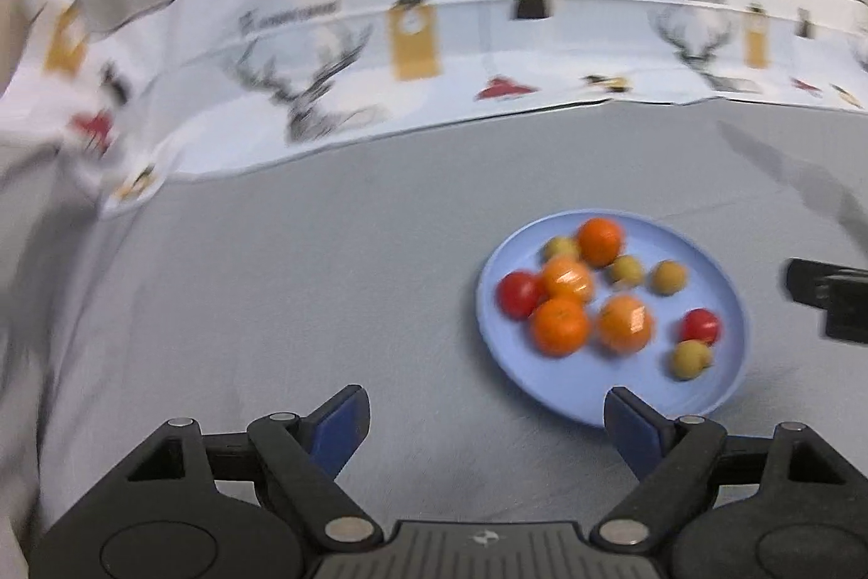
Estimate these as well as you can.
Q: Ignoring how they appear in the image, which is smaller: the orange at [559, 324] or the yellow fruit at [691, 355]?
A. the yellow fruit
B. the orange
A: A. the yellow fruit
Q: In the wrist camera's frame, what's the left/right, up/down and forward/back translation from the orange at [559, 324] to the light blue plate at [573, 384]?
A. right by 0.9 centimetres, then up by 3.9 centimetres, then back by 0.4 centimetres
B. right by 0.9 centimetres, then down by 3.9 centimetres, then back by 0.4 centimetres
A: B. right by 0.9 centimetres, then down by 3.9 centimetres, then back by 0.4 centimetres
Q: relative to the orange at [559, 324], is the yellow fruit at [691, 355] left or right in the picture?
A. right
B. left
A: A. right
